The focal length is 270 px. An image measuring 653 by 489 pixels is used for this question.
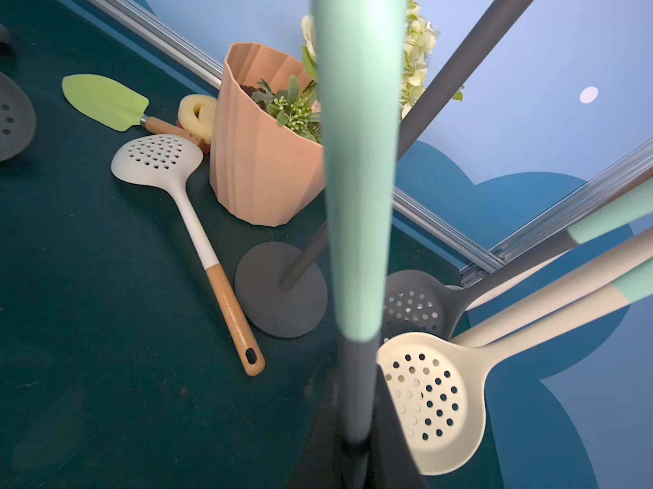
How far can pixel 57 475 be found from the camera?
0.23 m

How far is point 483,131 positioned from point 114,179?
1.925 ft

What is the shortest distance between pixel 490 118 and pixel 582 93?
13.9cm

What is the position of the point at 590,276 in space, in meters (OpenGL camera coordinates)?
(0.186, -0.021, -0.183)

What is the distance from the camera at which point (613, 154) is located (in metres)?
0.46

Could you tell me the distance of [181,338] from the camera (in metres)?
0.31

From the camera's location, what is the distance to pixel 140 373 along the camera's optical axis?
0.28 metres

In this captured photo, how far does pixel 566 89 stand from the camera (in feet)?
1.36

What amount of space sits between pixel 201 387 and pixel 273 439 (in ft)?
0.30

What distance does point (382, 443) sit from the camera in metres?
0.07

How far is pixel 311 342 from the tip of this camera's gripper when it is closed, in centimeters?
30.1

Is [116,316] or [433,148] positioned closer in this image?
[116,316]

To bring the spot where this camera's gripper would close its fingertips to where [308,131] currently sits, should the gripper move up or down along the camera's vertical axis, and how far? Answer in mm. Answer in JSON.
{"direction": "up", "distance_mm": 177}

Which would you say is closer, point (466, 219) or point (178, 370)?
point (178, 370)

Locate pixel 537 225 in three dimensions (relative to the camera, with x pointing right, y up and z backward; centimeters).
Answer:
(44.9, 3.9, -55.3)

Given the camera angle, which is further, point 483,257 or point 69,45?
point 483,257

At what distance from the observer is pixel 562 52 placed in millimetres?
387

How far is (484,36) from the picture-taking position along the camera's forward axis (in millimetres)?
180

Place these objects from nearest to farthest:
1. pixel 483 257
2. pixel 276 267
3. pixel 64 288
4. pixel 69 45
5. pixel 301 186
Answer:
pixel 64 288, pixel 301 186, pixel 276 267, pixel 69 45, pixel 483 257

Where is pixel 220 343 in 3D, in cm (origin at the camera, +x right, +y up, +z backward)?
(-12.0, -10.4, -32.8)

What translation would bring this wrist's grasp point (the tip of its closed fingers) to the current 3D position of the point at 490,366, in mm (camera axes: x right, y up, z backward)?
(140, -56, -144)

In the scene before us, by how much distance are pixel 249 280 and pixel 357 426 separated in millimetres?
336

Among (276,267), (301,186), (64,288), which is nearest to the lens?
(64,288)

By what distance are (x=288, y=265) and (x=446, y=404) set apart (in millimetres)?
268

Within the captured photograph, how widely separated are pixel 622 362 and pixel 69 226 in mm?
726

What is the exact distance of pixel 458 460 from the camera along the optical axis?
0.24 meters

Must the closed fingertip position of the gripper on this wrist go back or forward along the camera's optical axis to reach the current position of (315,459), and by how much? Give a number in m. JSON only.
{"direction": "back", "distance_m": 0.035}
